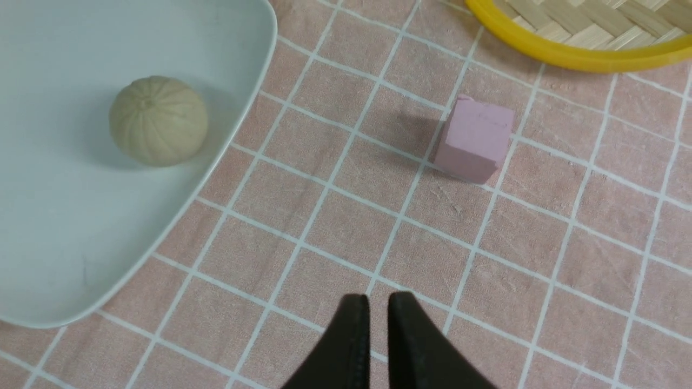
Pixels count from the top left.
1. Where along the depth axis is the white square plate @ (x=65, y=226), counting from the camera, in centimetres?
28.5
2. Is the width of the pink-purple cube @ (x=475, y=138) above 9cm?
No
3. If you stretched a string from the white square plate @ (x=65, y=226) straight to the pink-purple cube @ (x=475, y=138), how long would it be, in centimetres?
24.1
